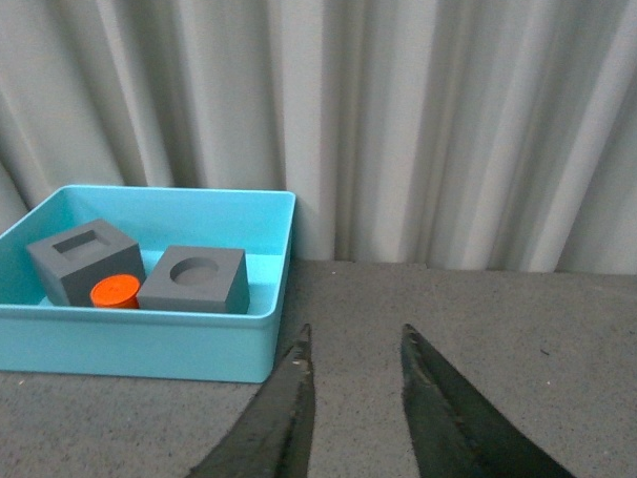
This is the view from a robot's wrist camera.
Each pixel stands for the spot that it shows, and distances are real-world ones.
Q: distance from point (349, 413) to point (509, 134)? Roughly is fine.
A: 14 inches
Q: Is point (509, 134) further back in the scene than point (268, 353)?
A: yes
Q: Pick the farther one: point (349, 413) or point (608, 148).
A: point (608, 148)
Q: Is point (564, 272) nearer to the point the photo was taken from than point (455, 83)?
A: no
Q: Depth to point (319, 213), please. Roughly is fine.
A: 22 inches
Q: Find the real distance, not the image one, between point (319, 213) and point (564, 272). Roughly is fine.
A: 15 inches
Q: If I drew a straight line from point (268, 353) to point (455, 83), how long would it be? Roughly is fine.
A: 15 inches
